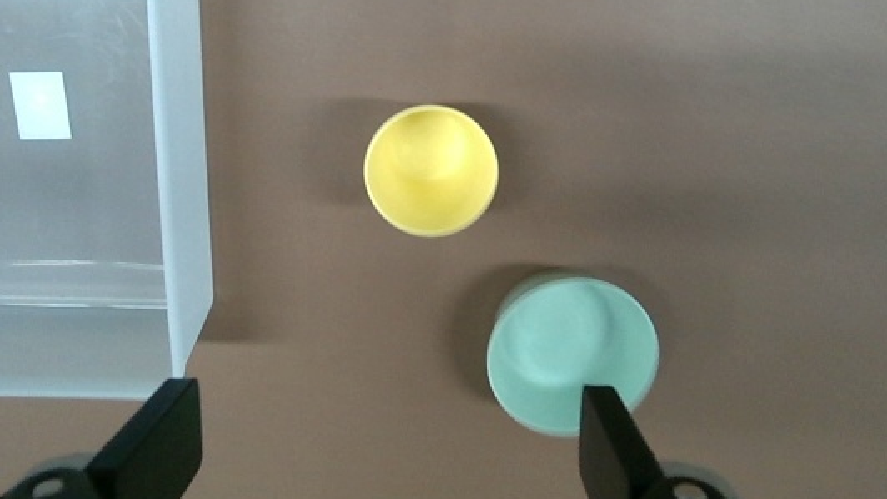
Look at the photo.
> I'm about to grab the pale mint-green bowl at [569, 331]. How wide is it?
11.7 cm
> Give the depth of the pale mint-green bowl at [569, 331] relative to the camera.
48.7 cm
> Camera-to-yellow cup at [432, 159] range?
44.8 cm
